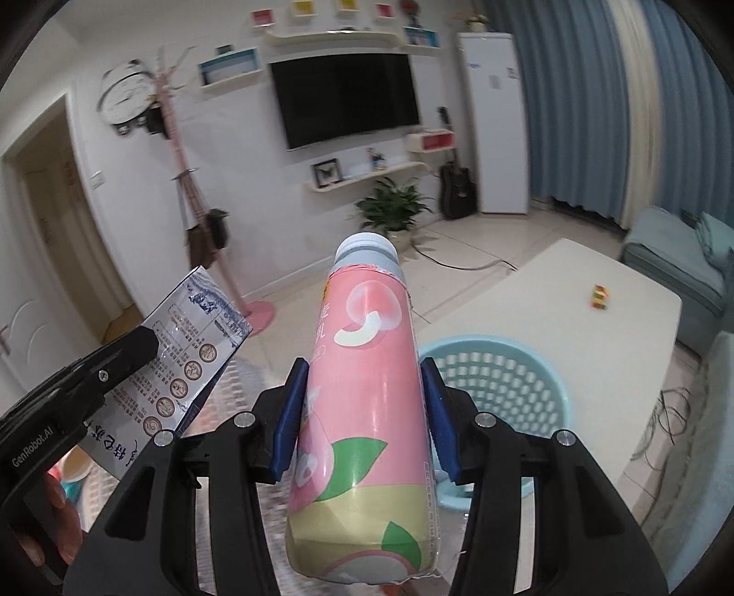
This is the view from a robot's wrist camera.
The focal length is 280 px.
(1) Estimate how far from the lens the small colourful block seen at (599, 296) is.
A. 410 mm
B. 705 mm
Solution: B
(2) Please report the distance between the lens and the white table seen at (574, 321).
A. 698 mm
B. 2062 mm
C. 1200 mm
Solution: A
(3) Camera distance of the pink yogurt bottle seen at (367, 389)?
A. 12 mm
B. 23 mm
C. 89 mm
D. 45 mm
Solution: C
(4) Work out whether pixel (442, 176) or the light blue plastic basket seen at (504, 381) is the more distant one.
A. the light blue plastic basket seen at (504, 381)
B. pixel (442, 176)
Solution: B
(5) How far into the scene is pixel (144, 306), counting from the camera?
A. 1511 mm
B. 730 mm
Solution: A
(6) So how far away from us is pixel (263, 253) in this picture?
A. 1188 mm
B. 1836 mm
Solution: B
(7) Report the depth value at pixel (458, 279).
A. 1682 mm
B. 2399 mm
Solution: A
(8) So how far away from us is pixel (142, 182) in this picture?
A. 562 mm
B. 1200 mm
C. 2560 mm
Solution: B
